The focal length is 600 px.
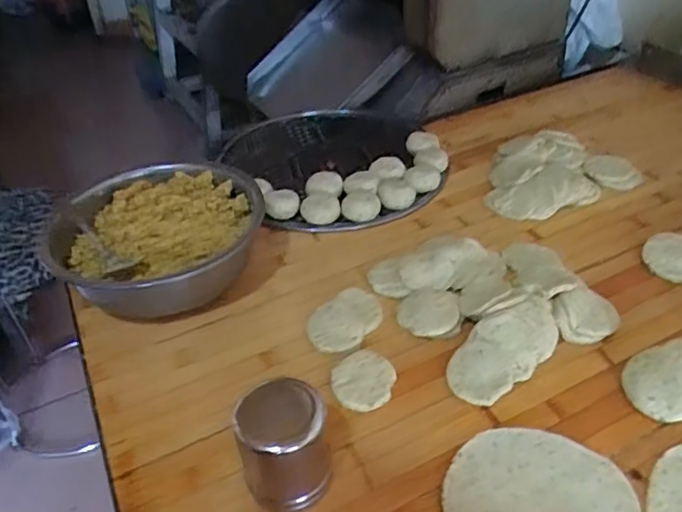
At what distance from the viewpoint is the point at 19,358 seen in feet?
4.960

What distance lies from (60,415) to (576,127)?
125.8 centimetres

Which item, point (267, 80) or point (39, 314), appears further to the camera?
point (39, 314)

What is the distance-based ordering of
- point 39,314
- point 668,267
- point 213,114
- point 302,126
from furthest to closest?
point 213,114 → point 39,314 → point 302,126 → point 668,267

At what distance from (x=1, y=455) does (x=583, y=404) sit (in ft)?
3.877

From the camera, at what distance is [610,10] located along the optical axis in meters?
1.092

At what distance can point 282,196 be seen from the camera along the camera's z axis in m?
0.774

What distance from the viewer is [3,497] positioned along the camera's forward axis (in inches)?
46.26

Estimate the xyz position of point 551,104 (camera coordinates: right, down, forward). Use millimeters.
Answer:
(332, -238, 946)

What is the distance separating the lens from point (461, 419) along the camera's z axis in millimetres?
506

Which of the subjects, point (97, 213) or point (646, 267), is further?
point (97, 213)

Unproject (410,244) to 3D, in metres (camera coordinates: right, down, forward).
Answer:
(0.080, -0.014, 0.687)

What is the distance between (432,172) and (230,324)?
0.328 m

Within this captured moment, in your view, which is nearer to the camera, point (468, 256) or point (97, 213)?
point (468, 256)

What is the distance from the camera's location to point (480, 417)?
1.659 ft

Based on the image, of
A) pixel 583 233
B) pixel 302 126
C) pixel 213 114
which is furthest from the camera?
pixel 213 114

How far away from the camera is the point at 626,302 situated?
1.978ft

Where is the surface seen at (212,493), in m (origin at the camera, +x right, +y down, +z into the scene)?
(-0.101, 0.187, 0.470)

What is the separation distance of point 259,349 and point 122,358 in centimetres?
13.5

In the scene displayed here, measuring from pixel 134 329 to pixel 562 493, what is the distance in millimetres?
432

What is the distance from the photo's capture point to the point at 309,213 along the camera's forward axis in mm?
749

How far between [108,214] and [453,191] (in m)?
0.427

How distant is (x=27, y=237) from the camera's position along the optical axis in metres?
1.097
